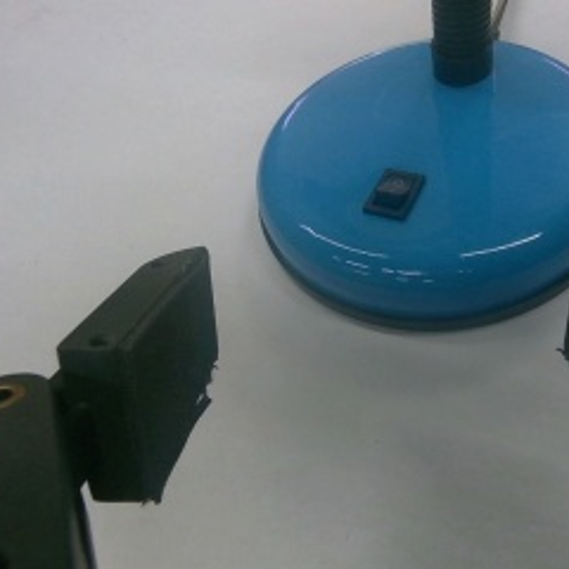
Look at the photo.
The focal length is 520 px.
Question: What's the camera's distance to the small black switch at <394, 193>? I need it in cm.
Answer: 17.6 centimeters.

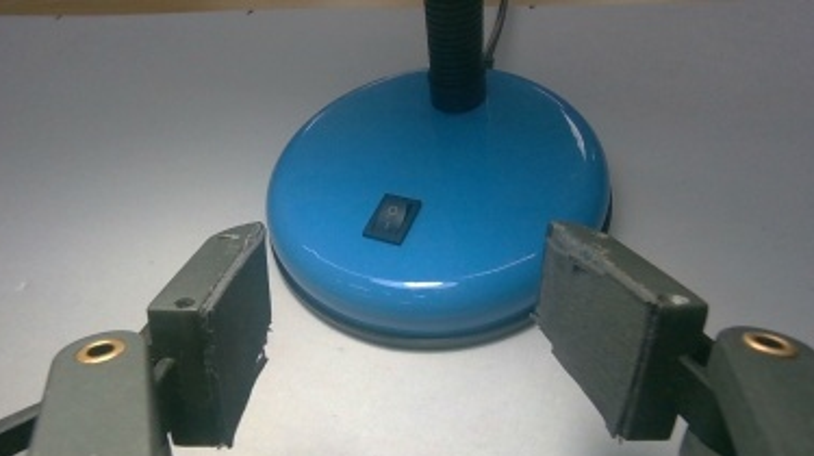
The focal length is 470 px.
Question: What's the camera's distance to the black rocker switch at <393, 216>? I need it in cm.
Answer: 17.5 centimeters.

